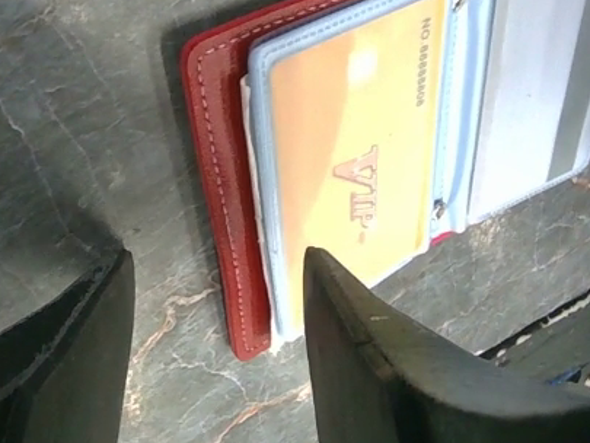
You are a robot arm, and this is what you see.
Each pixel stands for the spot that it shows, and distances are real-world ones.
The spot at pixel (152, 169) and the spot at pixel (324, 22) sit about 50 millimetres from each other.
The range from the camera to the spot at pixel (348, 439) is 96 millimetres.
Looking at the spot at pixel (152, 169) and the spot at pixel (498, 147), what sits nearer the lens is the spot at pixel (152, 169).
